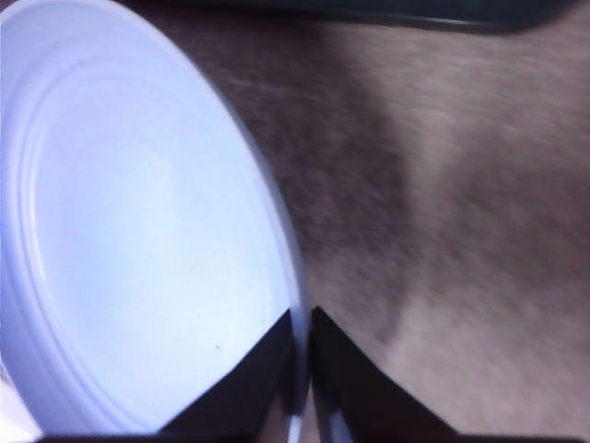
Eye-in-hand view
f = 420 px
Q: what is distance of the spot at pixel <552, 268> to the camera
A: 11.7 centimeters or so.
Q: depth from camera for the spot at pixel <366, 252>
A: 14.0 centimeters, roughly.
Q: how far behind the spot at pixel <408, 110>, depth-wise, is the spot at pixel <120, 356>?
A: It's 5.5 centimeters farther away.
Q: Measure how far the spot at pixel <120, 356> and the spot at pixel <247, 113> are from each other.
A: Looks like 11.9 centimeters.
